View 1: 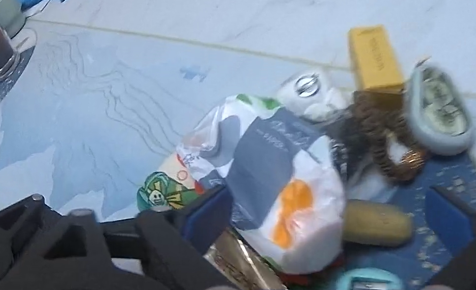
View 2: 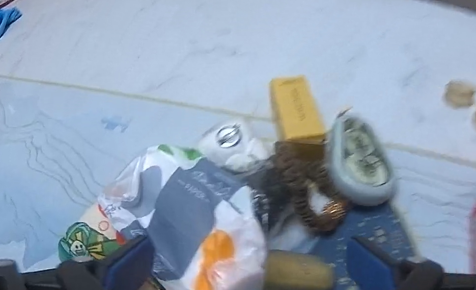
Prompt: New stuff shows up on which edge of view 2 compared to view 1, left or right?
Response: Right.

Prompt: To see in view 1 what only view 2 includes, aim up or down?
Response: Up.

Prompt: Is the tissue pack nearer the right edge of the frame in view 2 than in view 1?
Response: No.

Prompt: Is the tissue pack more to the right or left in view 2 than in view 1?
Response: Left.

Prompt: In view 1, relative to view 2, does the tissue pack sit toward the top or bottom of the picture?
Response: Top.

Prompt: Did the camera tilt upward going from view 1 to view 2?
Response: Yes.

